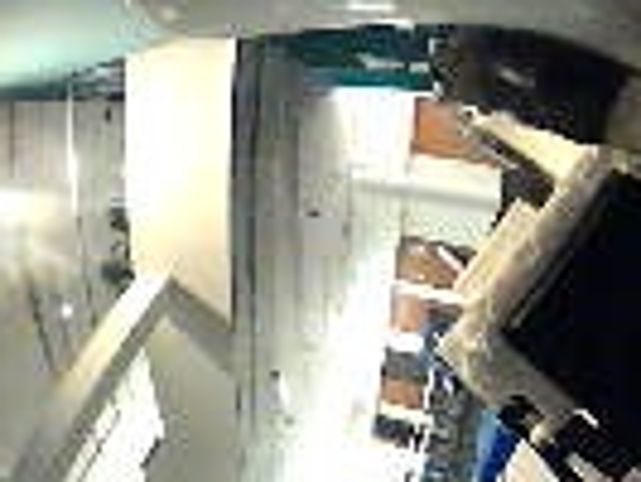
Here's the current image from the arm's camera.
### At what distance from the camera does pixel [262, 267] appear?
Roughly 414 cm.

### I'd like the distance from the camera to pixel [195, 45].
Roughly 340 cm.

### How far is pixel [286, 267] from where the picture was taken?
Roughly 458 cm.

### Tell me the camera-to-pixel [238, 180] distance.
Roughly 366 cm.

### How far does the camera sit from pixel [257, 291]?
Roughly 409 cm.

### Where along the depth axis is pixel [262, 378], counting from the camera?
Roughly 425 cm.

